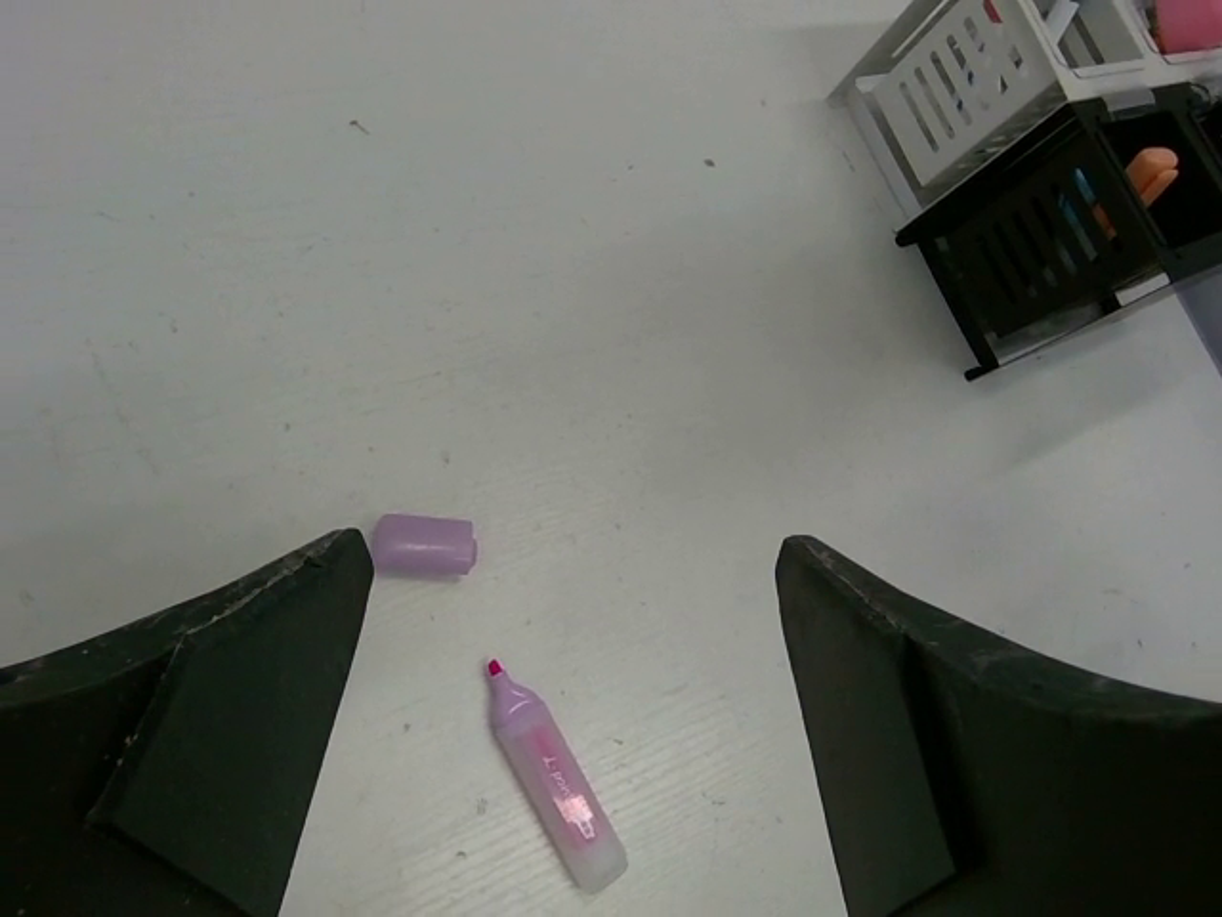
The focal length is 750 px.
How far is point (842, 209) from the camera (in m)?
0.487
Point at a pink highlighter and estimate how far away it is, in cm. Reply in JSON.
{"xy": [554, 782], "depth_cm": 31.1}
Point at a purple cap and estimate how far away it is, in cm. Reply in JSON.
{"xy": [413, 545], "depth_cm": 31.4}
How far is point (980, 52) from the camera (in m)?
0.424
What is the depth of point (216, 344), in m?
0.323
